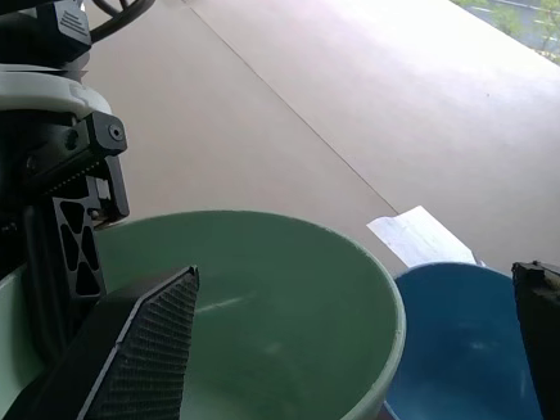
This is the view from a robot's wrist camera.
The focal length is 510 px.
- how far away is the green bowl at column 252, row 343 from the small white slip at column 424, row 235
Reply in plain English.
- Around 0.237 meters, point to point.
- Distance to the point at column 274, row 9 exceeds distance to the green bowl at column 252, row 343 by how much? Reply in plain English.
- It's 0.498 meters farther away.
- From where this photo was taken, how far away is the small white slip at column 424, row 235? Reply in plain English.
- The depth is 0.403 meters.
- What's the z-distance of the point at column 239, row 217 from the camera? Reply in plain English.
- It's about 0.211 meters away.
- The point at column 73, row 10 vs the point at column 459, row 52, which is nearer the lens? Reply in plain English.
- The point at column 73, row 10 is the nearer one.
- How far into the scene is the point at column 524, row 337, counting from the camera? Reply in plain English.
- That's 0.090 meters.
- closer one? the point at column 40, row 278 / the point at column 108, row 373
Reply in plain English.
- The point at column 108, row 373, by the look of it.
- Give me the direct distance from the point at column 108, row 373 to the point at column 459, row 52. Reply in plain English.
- 0.700 meters
